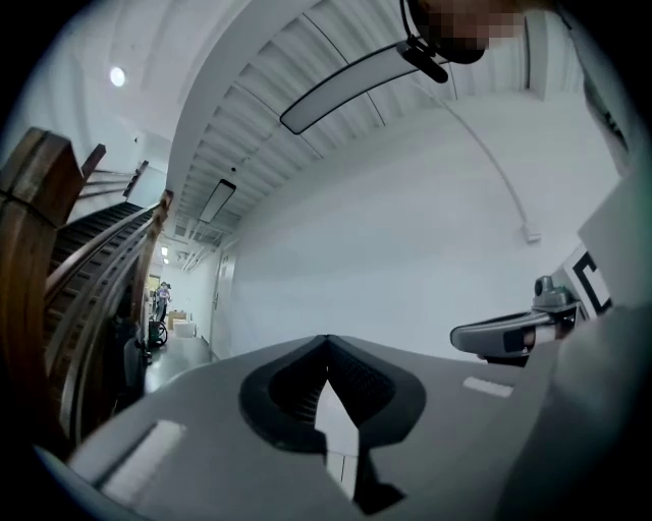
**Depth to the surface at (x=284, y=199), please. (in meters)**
I'd estimate 1.717 meters.

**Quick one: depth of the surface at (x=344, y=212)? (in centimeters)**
The surface at (x=344, y=212) sits about 109.4 centimeters away.

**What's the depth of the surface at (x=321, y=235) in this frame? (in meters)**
The surface at (x=321, y=235) sits about 1.181 meters away.

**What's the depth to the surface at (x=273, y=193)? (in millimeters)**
1981 millimeters from the camera.

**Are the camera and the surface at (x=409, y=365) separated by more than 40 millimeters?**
Yes

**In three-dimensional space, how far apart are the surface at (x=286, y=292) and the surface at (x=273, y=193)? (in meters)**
1.442 meters or so.

